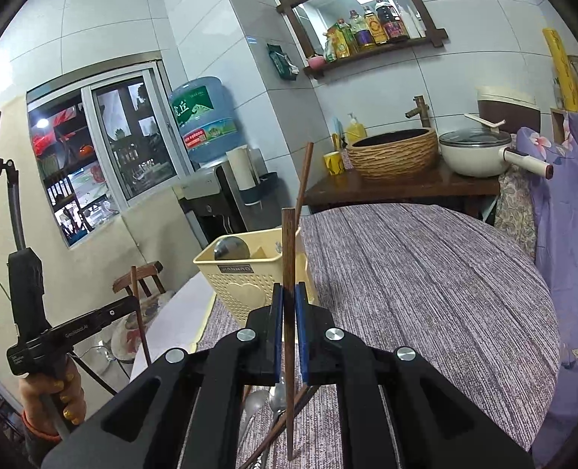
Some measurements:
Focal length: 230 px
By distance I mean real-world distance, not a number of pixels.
The point at (183, 195) and the point at (257, 94) are 24in apart.
The point at (147, 157) and the point at (232, 301) are 42in apart.
The point at (278, 121) and the point at (112, 208) are 35in apart.
From the camera, the point at (183, 195) is more distant than the point at (257, 94) by 8in.
